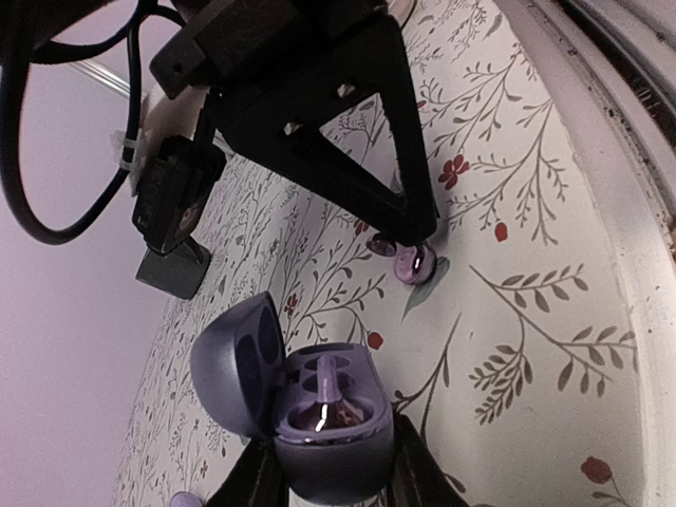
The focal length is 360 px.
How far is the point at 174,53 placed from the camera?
0.269 feet

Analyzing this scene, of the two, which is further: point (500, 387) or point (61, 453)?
point (61, 453)

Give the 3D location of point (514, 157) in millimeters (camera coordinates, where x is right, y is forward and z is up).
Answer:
(74, 133, 37)

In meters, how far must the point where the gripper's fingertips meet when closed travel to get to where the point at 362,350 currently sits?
0.025

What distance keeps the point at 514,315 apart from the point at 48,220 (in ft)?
2.509

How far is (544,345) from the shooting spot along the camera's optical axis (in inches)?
3.59

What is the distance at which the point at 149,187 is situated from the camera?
140mm

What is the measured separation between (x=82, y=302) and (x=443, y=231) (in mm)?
664

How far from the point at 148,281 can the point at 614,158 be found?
1.665ft

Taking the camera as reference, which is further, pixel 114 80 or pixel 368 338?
pixel 114 80

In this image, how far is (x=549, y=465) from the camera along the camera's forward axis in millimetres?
72

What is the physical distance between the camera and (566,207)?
0.104 meters

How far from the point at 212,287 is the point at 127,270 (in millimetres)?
338

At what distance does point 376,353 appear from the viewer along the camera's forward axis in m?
0.148

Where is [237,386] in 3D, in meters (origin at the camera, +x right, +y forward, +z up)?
(-0.019, 0.065, -0.027)

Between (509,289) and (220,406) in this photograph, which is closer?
(220,406)

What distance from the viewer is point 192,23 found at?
7.9 cm

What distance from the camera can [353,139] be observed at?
27.9 centimetres

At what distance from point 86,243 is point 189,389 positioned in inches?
17.99

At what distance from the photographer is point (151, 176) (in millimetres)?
138

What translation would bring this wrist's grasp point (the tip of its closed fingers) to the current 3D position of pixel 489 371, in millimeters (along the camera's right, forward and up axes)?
(48, 9, 13)

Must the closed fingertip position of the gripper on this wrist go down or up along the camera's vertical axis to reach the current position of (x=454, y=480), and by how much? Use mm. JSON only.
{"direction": "down", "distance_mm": 19}

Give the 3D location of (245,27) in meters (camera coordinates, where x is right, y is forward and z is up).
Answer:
(-0.024, 0.082, 0.059)

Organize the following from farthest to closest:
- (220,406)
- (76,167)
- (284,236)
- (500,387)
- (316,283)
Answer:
(76,167)
(284,236)
(316,283)
(500,387)
(220,406)

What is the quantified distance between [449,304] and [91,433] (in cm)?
66.5

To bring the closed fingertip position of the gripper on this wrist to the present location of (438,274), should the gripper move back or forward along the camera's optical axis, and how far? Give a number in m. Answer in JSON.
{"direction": "forward", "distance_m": 0.047}

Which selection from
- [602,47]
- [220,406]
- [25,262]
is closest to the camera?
[220,406]
